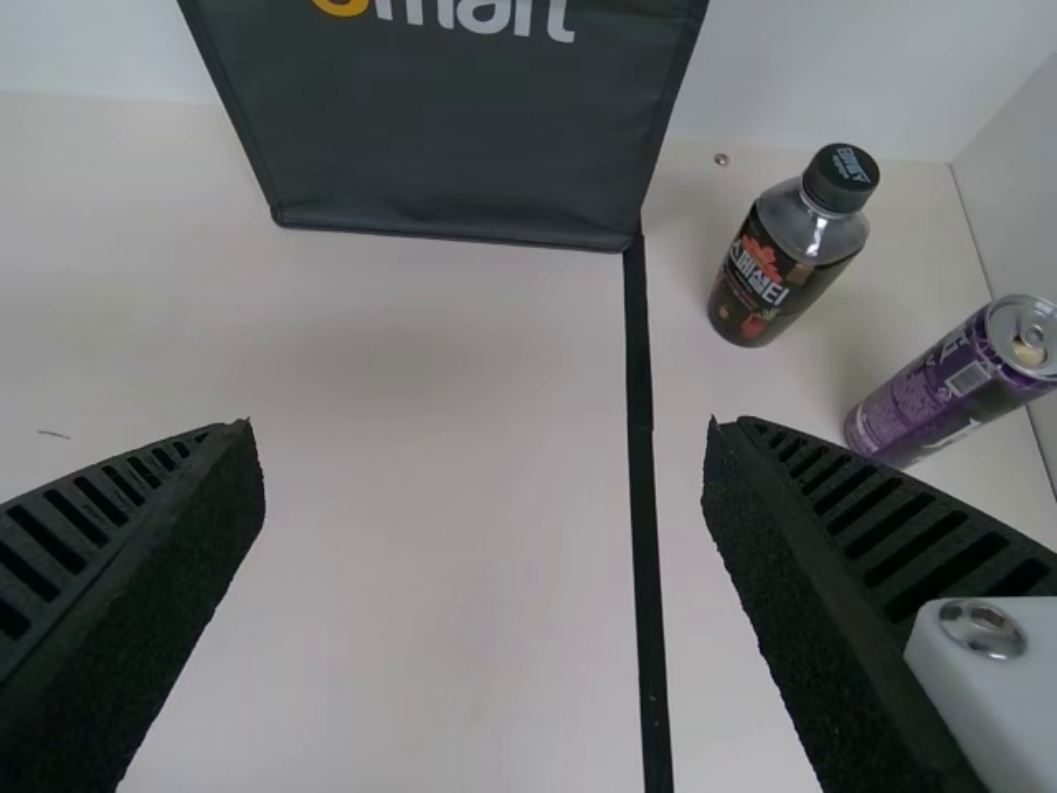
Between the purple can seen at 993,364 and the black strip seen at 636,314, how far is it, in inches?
Approximately 9.5 in.
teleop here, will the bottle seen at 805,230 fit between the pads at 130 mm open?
Yep.
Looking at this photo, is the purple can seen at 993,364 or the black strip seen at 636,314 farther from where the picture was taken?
The black strip.
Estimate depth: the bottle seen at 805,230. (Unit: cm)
Approximately 40.2 cm.
